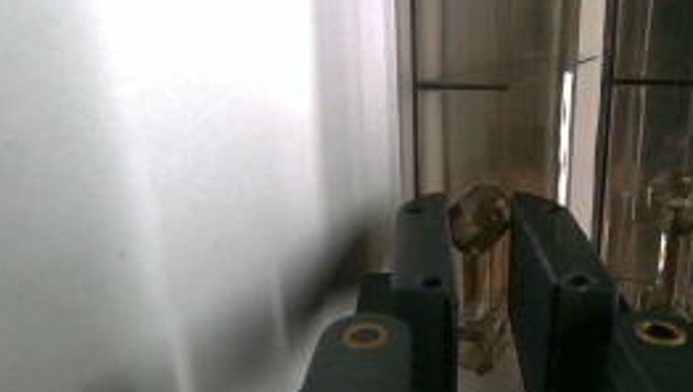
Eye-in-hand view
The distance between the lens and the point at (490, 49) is 0.107 meters.
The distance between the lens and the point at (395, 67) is 0.095 meters.
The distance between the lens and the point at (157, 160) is 0.064 meters.
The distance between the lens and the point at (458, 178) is 0.117 meters.
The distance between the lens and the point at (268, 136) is 0.080 meters.
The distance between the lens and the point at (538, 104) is 0.112 meters.
